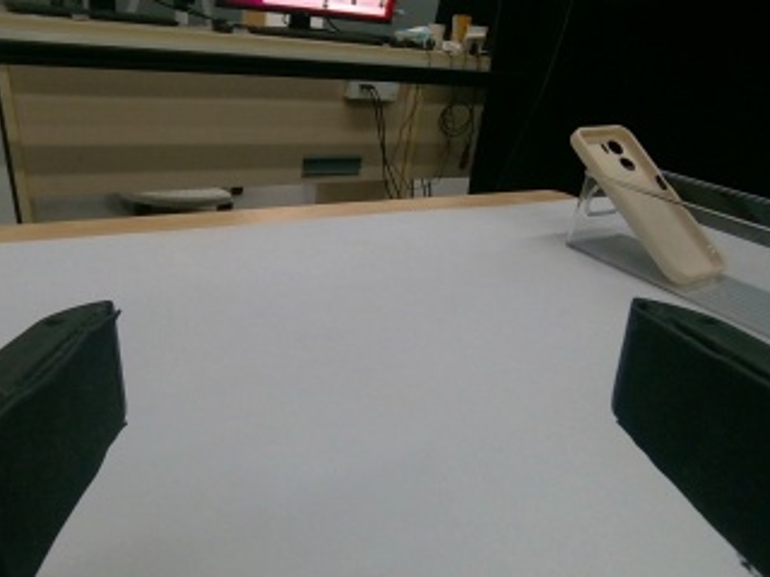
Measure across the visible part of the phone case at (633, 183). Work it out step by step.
Actual size ≈ 17.5 cm
Edge pixels: (592, 127), (704, 280)
Apparent size = √((704 - 592)² + (280 - 127)²) = 190 px
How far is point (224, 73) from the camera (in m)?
1.108
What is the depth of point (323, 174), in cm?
168.0
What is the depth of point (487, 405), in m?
0.273
